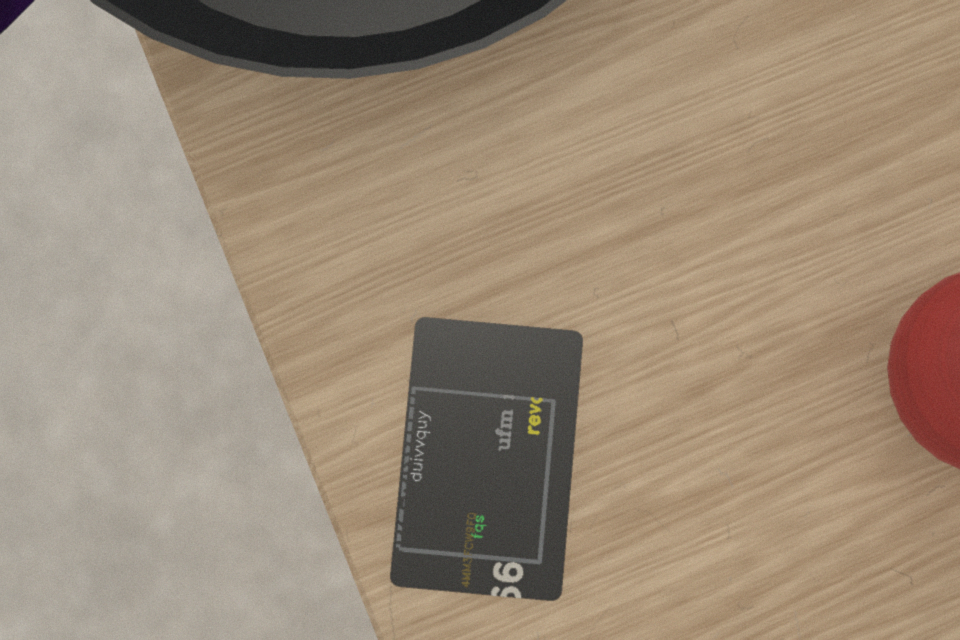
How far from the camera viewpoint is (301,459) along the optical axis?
4.893 ft

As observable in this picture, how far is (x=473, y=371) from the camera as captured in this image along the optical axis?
2.028 ft

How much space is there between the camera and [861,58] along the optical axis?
637 mm

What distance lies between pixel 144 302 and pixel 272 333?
0.913m

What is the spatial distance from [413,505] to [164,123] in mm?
979

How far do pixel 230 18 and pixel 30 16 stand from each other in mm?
974

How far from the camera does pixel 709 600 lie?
0.606m

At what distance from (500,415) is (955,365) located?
0.142m

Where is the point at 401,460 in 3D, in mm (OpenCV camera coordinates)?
(-25, 44, 613)

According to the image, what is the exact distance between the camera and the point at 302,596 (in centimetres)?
147.3

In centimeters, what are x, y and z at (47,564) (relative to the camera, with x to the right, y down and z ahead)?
(-32.9, 18.6, 147.8)

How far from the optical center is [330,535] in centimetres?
148.1

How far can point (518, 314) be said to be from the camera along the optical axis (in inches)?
24.50

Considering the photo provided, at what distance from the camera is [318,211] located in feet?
2.061

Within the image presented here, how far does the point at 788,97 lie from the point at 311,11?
15.8cm

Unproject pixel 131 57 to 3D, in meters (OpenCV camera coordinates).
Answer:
(-0.278, -0.209, 1.548)

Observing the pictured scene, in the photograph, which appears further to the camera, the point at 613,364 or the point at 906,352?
the point at 613,364

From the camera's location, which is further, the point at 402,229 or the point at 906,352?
the point at 402,229

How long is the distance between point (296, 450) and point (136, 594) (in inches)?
6.38

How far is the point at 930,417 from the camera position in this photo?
57.3cm
